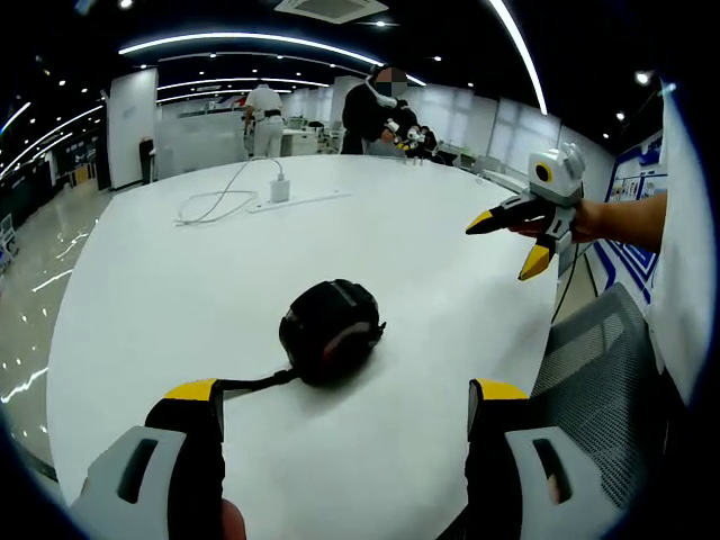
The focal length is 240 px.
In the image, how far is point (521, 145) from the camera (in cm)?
372.2

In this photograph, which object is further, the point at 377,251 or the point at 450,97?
the point at 450,97

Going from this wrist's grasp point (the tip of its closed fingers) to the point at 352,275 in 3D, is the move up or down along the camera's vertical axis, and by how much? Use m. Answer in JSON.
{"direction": "up", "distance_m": 0.056}

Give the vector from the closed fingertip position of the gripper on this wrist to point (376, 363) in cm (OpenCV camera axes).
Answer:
(1.9, 3.4, 11.7)

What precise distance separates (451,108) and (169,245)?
6.49 metres

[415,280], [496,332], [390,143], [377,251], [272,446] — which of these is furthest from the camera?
[390,143]

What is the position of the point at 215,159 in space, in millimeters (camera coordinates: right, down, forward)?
(-639, -527, 872)

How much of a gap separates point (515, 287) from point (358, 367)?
1.167ft

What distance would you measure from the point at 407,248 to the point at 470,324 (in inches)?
7.67

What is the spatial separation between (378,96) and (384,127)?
0.720 feet

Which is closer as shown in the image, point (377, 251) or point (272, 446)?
point (272, 446)

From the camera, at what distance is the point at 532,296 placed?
0.37 meters

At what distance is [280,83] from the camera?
16.320 feet

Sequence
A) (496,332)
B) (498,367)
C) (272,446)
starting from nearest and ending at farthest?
1. (272,446)
2. (498,367)
3. (496,332)

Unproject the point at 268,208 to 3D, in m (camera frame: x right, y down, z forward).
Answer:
(-0.192, -0.145, 0.496)

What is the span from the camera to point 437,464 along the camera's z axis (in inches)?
5.85

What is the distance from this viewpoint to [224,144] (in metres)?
0.88

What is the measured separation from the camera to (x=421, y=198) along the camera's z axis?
728mm

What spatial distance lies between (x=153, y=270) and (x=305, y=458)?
0.35 meters

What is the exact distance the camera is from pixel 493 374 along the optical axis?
0.23 metres

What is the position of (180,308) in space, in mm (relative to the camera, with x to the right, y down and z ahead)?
(-218, 44, 240)

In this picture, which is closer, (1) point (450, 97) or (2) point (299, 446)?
(2) point (299, 446)

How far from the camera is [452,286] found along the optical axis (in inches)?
14.14

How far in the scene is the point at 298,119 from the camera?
476.4cm

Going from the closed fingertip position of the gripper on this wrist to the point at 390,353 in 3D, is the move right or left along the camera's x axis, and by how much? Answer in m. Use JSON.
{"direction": "right", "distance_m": 0.036}

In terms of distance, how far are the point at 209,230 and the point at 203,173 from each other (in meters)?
0.55

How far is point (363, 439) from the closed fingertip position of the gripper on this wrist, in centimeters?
9.7
